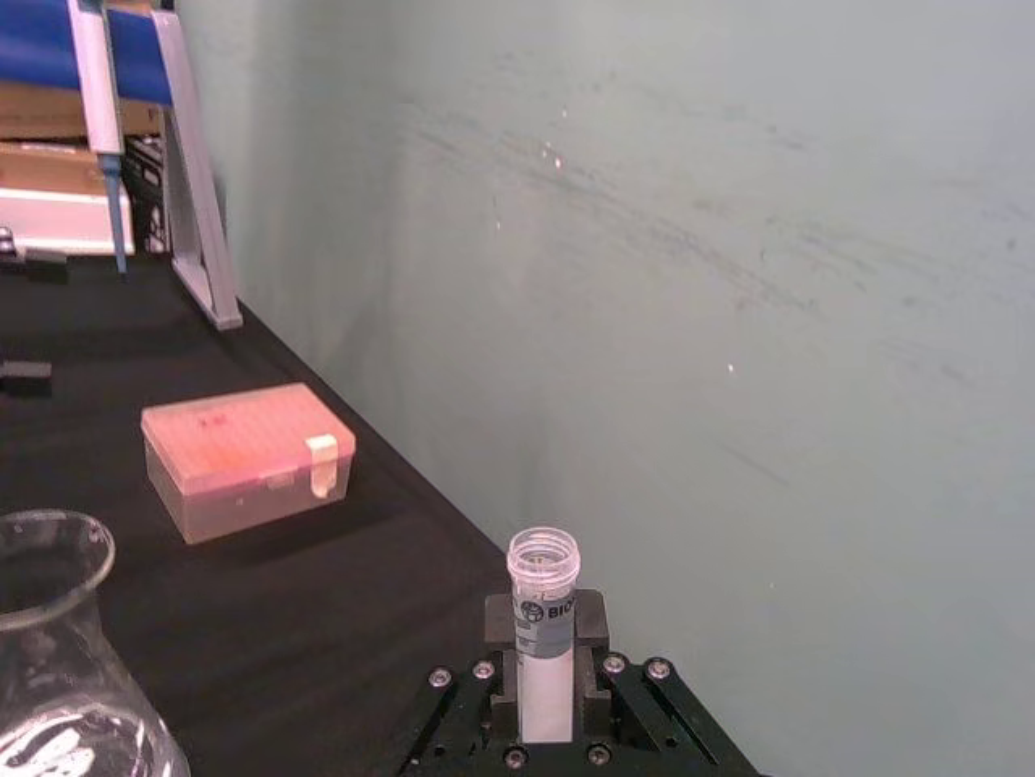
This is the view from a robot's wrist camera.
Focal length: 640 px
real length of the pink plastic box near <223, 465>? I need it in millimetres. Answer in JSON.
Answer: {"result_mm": 130}
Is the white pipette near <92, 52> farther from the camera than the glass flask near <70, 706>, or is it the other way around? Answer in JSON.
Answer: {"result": "white pipette"}
